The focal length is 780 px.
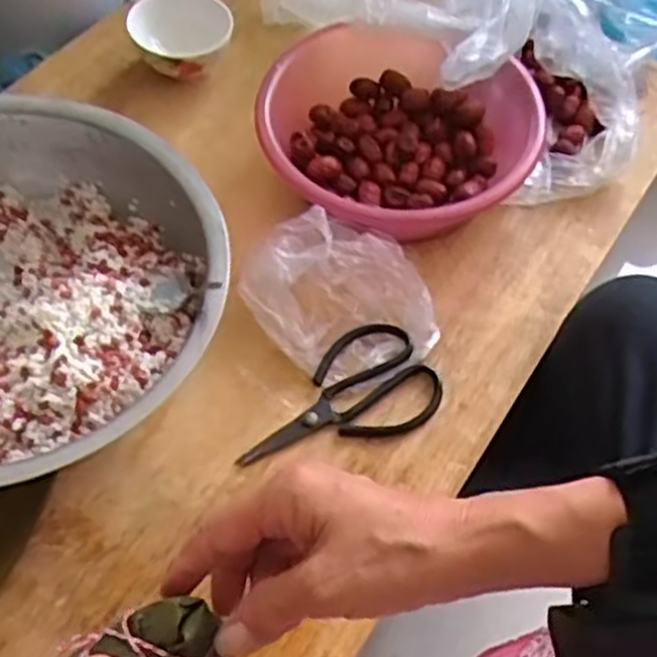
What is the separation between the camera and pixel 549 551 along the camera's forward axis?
0.31 m

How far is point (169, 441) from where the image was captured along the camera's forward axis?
1.821ft

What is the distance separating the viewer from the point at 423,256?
0.66 m

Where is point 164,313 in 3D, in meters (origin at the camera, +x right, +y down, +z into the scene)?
(-0.115, -0.010, 0.554)

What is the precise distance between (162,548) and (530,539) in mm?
290

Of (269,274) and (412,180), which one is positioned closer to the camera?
(269,274)

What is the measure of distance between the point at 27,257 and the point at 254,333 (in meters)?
0.19

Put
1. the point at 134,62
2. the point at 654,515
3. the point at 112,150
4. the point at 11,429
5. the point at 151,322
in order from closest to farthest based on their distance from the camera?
1. the point at 654,515
2. the point at 11,429
3. the point at 151,322
4. the point at 112,150
5. the point at 134,62

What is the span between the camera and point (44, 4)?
0.77 m

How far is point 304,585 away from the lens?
0.32 m

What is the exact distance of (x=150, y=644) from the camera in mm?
333

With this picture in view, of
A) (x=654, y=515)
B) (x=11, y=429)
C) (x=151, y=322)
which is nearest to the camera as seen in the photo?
(x=654, y=515)

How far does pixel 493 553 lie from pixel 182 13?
60.9cm

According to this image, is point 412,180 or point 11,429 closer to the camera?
point 11,429

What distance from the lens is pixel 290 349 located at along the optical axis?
0.59 meters

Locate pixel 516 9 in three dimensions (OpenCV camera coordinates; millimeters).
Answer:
(151, -255, 639)

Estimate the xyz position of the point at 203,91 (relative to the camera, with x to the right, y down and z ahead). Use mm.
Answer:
(-118, -222, 745)

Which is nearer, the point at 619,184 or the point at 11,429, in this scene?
the point at 11,429

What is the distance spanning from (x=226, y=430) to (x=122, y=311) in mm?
111

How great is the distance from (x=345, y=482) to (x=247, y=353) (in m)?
0.28

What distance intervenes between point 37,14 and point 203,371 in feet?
1.40

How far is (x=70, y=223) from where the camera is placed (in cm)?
63.9

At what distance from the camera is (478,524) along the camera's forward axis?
320 mm
